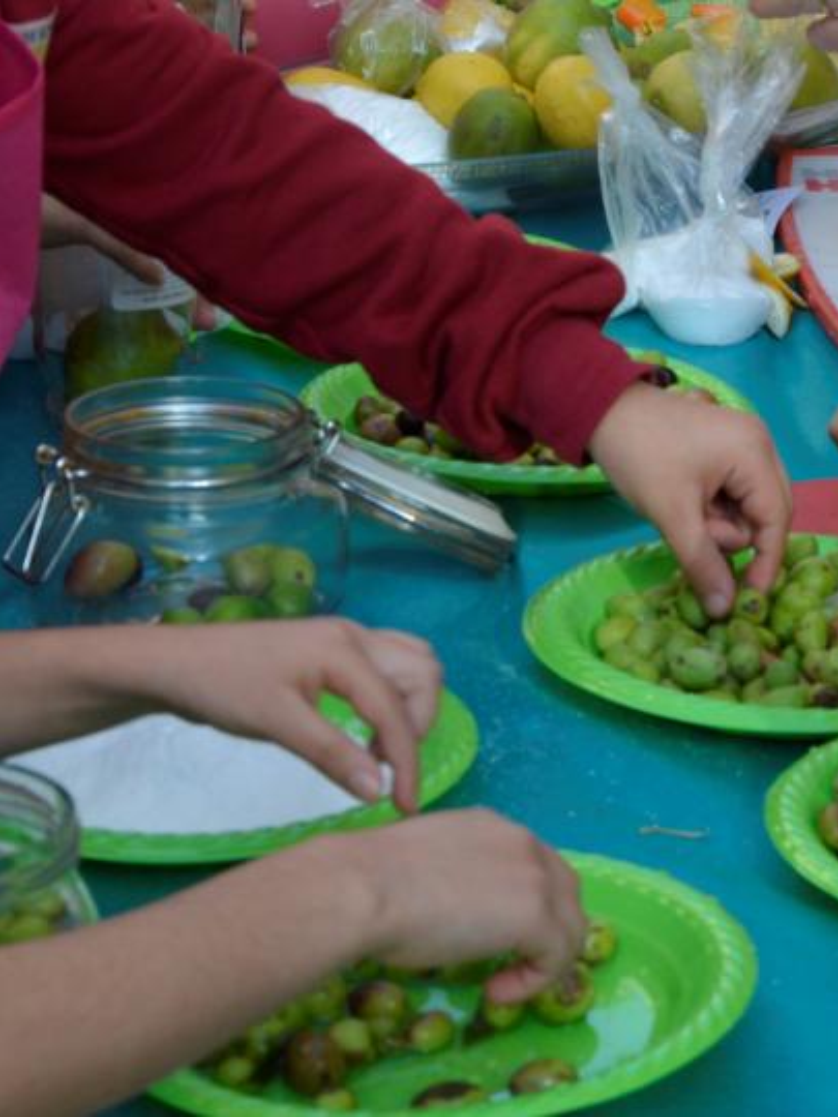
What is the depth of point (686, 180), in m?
2.15
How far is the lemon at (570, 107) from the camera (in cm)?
235.0
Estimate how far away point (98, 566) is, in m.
1.41
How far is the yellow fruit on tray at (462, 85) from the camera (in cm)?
245.3
